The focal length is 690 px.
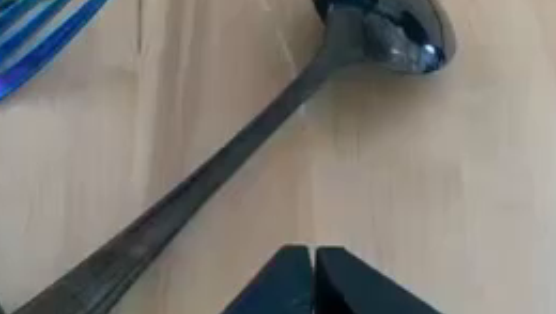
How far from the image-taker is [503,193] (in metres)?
0.195

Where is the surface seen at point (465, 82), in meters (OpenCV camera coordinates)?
(0.055, -0.022, 0.212)

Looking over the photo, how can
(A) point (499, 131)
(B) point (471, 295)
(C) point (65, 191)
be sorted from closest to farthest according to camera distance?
(C) point (65, 191) → (B) point (471, 295) → (A) point (499, 131)

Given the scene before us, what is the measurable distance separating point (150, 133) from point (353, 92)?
0.200ft

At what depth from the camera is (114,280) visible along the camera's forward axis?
0.441 ft

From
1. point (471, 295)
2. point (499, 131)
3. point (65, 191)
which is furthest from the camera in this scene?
point (499, 131)

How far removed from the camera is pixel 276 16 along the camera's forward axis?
19.5 centimetres

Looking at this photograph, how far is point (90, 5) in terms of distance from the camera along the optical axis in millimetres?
168

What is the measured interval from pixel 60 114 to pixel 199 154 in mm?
33

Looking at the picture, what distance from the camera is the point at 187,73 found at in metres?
0.172

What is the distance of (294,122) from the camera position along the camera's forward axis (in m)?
0.178

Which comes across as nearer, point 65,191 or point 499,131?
point 65,191

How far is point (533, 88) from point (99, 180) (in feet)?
0.471

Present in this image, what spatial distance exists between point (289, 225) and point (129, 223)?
1.49 inches

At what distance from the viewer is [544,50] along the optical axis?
9.27 inches

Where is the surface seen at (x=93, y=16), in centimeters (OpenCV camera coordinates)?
(-4.6, -3.5, 16.8)

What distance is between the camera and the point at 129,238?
0.463 ft

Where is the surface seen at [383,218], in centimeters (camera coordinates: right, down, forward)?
(2.6, 1.5, 17.4)

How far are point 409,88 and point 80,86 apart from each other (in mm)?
94

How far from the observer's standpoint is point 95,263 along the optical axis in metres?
0.135
